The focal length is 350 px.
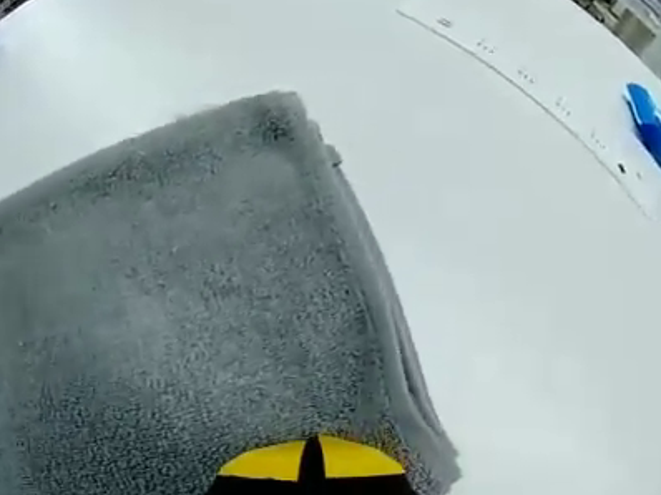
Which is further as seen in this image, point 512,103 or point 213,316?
point 512,103

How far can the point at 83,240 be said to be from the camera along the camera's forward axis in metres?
0.120

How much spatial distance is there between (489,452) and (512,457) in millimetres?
15

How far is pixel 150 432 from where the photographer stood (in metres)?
0.097

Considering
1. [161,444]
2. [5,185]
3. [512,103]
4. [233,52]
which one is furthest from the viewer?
[512,103]

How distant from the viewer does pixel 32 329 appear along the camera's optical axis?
0.102 metres

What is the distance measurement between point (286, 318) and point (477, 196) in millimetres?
123

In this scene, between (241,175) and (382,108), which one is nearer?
(241,175)

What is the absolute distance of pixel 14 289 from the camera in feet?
0.349

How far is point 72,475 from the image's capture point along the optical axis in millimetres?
83

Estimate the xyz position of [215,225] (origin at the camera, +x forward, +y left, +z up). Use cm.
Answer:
(12.9, 4.4, 0.9)

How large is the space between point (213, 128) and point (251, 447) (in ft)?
0.437

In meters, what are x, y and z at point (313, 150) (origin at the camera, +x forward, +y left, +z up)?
(0.149, 0.007, 0.043)

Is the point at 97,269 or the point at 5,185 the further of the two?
the point at 5,185

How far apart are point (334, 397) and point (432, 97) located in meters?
0.188

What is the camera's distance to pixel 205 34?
0.687 ft

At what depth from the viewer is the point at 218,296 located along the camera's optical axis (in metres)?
0.119

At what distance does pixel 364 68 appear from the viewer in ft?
0.683

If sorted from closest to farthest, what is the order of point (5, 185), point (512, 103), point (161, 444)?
1. point (161, 444)
2. point (5, 185)
3. point (512, 103)

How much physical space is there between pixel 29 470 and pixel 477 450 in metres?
0.191

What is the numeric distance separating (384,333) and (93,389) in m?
0.109

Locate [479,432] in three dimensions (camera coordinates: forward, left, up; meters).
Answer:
(0.127, -0.066, -0.078)

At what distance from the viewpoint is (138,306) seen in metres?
0.113
